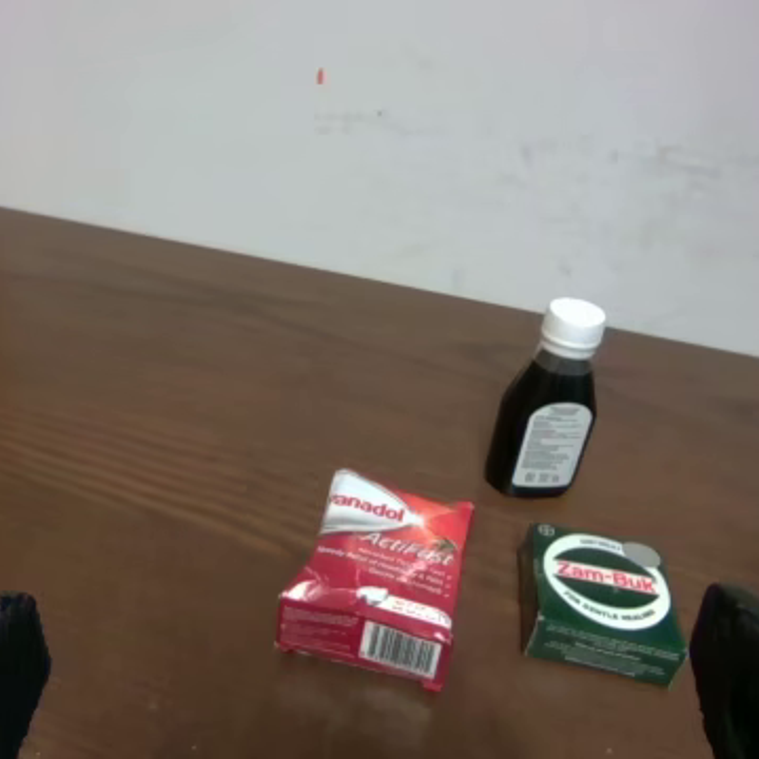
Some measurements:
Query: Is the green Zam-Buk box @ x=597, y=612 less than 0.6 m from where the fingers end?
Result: yes
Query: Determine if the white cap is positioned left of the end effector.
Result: no
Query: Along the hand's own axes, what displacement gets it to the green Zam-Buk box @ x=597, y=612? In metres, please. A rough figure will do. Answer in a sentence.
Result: Go 0.10 m right, 0.14 m down and 0.14 m forward.
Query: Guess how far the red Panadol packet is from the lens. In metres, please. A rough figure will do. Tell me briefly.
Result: 0.27 m.
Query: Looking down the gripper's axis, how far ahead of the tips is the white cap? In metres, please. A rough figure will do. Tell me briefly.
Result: Approximately 0.24 m.
